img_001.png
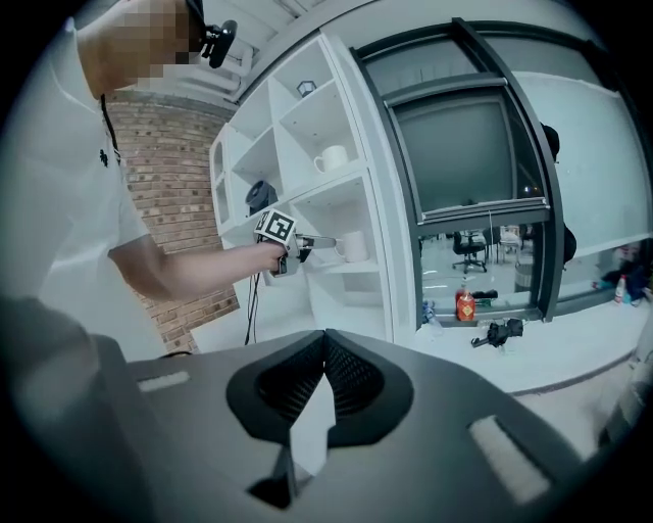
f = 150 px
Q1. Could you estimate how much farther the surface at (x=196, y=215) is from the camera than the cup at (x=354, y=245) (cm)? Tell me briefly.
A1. Close to 39.9 centimeters.

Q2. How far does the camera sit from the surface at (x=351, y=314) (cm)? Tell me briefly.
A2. 64.9 centimeters.

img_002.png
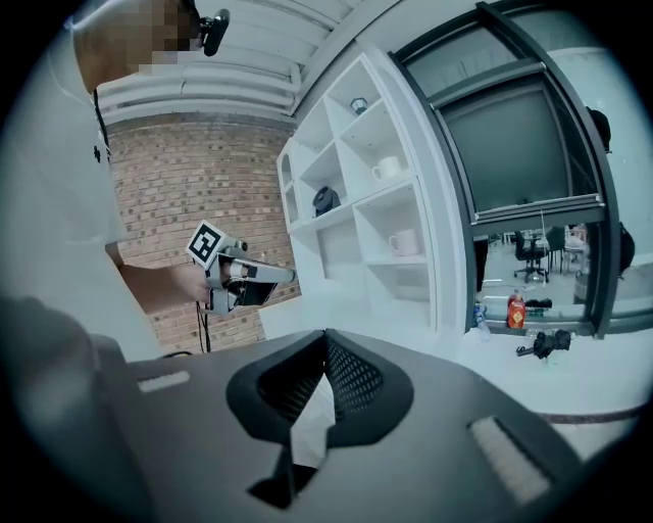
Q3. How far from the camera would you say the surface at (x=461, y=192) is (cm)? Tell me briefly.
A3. It's 67.7 centimeters away.

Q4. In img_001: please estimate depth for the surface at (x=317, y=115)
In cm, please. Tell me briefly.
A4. 47.4 centimeters or so.

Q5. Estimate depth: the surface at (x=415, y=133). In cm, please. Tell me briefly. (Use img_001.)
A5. The camera is 75.0 centimeters from the surface at (x=415, y=133).

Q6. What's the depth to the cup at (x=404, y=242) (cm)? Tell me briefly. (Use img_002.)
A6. About 52.9 centimeters.

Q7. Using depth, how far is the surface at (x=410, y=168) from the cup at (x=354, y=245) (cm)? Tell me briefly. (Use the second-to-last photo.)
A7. About 68.9 centimeters apart.

